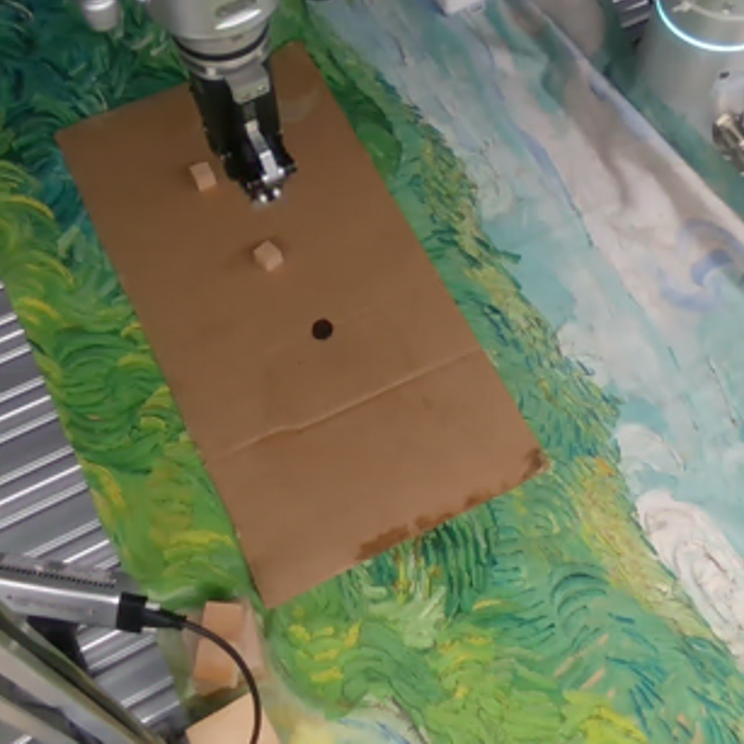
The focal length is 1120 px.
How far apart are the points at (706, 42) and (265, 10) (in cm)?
50.6
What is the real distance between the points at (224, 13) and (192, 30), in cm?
2.7
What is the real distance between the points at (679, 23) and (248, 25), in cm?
50.1
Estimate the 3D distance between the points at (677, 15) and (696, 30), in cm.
2.4
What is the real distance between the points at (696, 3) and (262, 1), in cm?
48.1
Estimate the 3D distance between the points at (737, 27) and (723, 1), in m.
0.04
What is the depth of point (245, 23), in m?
0.74
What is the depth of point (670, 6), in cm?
108.0
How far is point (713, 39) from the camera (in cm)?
107.6
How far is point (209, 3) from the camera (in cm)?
71.5
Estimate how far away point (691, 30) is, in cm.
107.7
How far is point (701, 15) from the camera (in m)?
1.06
